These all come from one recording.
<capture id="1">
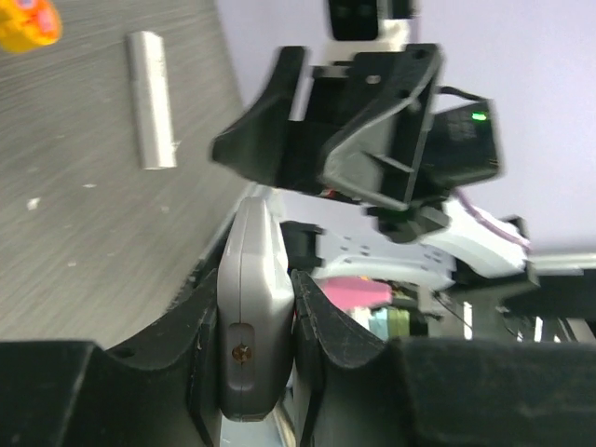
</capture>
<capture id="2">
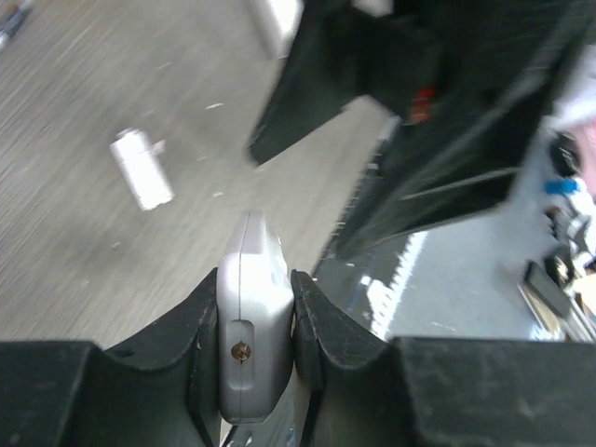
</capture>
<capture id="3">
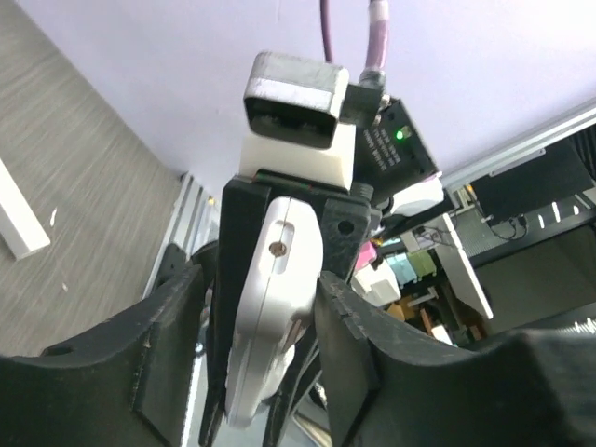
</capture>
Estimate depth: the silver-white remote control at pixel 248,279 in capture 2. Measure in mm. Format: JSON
{"value_mm": 101}

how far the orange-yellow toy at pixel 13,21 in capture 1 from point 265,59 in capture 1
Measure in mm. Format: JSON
{"value_mm": 509}

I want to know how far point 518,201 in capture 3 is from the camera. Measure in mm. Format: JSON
{"value_mm": 904}

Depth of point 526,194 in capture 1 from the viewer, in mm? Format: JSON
{"value_mm": 810}

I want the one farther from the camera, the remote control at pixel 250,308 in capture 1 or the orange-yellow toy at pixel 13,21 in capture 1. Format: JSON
{"value": "orange-yellow toy"}

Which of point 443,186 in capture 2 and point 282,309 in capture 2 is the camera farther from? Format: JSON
{"value": "point 443,186 in capture 2"}

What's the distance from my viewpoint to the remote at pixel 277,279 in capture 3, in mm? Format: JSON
{"value_mm": 130}

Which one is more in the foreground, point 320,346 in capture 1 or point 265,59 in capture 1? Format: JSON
{"value": "point 320,346 in capture 1"}

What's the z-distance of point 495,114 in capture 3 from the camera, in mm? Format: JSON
{"value_mm": 755}

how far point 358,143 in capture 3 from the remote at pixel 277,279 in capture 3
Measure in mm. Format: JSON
{"value_mm": 155}

